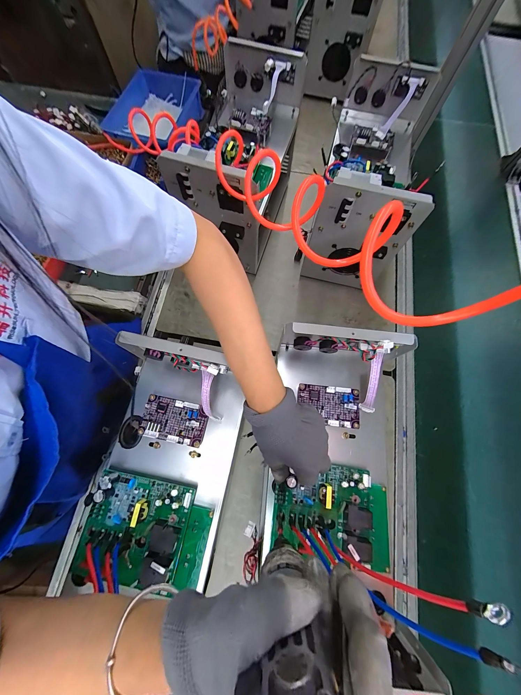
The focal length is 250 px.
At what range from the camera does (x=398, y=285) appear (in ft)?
2.189

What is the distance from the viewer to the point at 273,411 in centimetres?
27.5

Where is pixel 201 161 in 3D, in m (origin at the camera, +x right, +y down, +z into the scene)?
(-0.096, -0.305, 0.403)

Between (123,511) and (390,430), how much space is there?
0.522m

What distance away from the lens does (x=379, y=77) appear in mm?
521

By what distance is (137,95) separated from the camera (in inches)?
32.30

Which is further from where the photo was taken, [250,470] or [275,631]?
[250,470]

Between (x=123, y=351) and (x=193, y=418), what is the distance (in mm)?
246

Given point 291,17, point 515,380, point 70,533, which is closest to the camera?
point 70,533

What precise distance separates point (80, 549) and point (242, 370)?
12.31 inches

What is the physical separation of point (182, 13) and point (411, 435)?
1312mm

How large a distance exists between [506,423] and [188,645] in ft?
2.496

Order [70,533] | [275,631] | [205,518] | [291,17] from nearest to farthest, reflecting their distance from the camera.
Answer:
[275,631] < [205,518] < [70,533] < [291,17]

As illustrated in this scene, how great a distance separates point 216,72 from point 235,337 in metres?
1.038

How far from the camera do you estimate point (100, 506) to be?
330 mm

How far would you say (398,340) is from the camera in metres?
0.321

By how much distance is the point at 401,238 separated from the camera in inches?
18.40

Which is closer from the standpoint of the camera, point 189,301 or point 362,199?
point 362,199

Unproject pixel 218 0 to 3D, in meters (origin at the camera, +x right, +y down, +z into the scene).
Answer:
(-0.110, -0.913, 0.647)

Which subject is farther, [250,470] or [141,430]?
[250,470]

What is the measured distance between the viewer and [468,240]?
721 mm

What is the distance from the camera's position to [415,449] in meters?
0.549

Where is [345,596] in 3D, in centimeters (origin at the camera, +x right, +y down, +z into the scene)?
(5.1, 14.9, 14.7)
